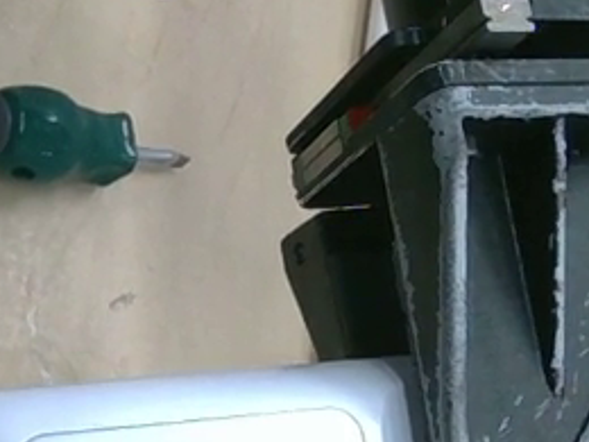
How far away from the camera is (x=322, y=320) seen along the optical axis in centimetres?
21.1

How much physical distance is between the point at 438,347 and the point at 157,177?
9.69 inches

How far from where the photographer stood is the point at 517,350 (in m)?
0.176

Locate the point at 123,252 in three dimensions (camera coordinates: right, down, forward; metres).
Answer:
(-0.066, 0.012, 0.374)

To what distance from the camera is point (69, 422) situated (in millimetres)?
153

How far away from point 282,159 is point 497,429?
0.293m

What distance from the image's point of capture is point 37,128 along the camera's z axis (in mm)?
329

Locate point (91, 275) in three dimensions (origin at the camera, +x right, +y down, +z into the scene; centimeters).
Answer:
(-7.6, 2.0, 36.0)

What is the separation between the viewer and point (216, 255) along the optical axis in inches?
15.96

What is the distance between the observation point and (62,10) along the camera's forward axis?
39.6cm

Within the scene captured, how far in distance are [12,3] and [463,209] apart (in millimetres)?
267

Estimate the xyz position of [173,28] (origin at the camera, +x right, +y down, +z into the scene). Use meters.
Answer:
(-0.054, -0.083, 0.435)

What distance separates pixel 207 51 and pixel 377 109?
0.271 m

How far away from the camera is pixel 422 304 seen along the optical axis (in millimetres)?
173

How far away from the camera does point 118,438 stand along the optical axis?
0.153m

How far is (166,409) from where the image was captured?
0.159 meters

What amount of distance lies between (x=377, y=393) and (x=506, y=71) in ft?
0.191
